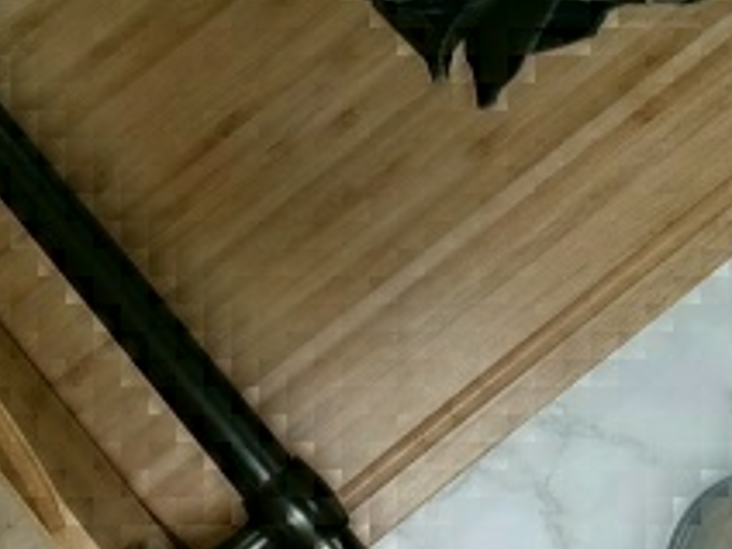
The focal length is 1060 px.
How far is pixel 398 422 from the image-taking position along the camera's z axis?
441 millimetres

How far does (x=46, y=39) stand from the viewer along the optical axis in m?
0.45

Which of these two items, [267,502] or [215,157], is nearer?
[267,502]

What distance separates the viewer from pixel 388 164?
45.1 cm

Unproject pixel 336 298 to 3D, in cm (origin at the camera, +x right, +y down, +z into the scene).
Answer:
(-1.2, 1.0, 44.5)

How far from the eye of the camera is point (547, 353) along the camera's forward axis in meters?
0.45

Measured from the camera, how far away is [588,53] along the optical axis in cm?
45.9

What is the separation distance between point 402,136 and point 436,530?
16.6 centimetres

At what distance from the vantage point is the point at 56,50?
0.45 meters

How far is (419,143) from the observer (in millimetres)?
453

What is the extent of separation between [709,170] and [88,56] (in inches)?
10.44

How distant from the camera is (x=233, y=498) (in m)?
0.43

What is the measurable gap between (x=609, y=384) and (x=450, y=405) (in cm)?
6.9

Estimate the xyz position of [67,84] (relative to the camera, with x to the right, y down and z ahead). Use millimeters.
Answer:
(-128, -82, 447)

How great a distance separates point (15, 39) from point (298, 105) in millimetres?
126

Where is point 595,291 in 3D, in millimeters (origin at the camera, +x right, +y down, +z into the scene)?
(94, 7, 450)

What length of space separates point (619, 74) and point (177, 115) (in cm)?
18.7

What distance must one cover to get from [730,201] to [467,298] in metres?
0.11

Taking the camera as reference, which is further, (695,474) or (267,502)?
(695,474)

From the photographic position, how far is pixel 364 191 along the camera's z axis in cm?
45.0
